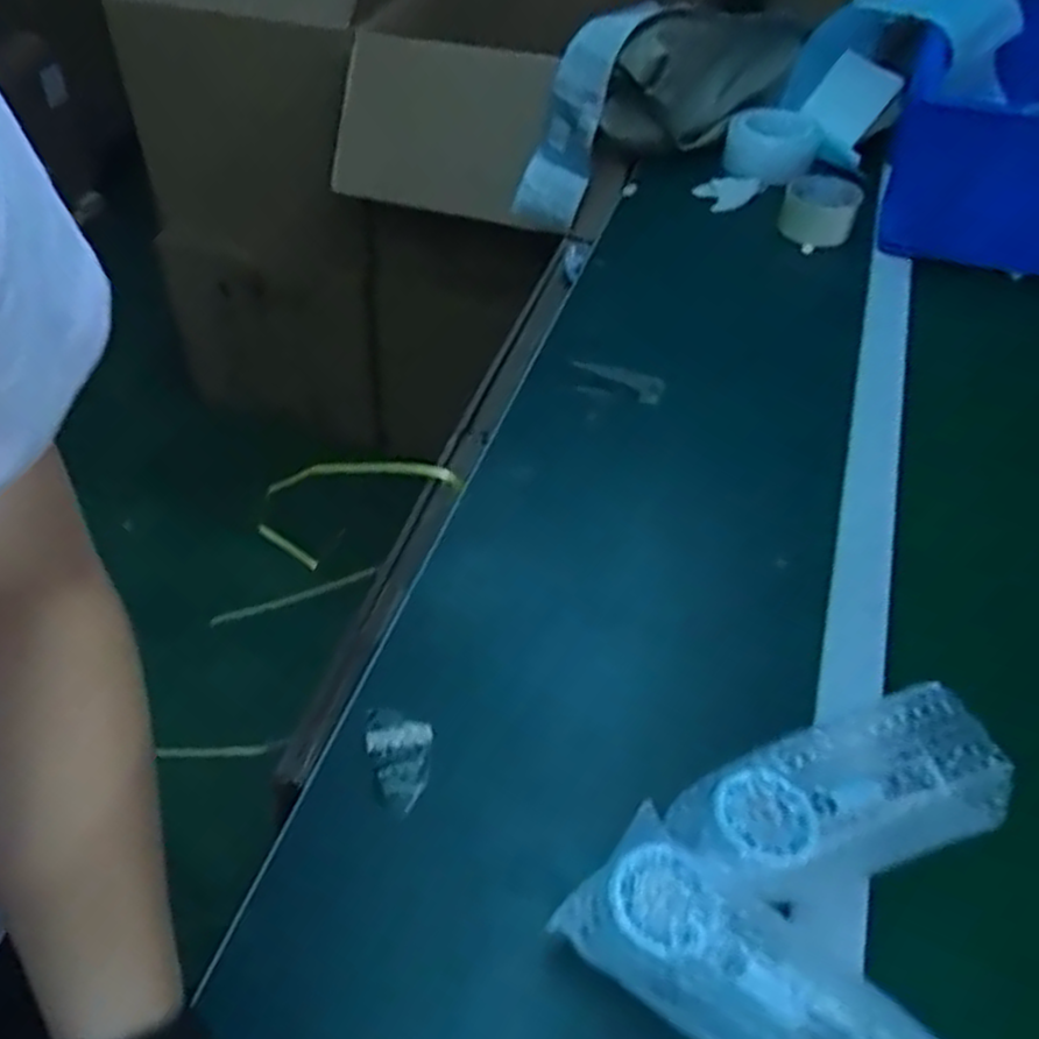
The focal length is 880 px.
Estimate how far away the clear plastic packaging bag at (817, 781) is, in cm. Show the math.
Endpoints: (681, 843), (983, 725)
Physical size ~ 19.0 cm
Size in the image = sqrt((983 - 681)**2 + (843 - 725)**2) = 324 px
Distance from the camera = focal length * physical size / size in the image = 880 * 19.0 / 324 = 51.6 cm
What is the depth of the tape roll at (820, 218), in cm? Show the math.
Endpoints: (779, 212), (857, 212)
Physical size ~ 9.3 cm
Size in the image = 857 - 779 = 78 px
Distance from the camera = focal length * physical size / size in the image = 880 * 9.3 / 78 = 104.9 cm
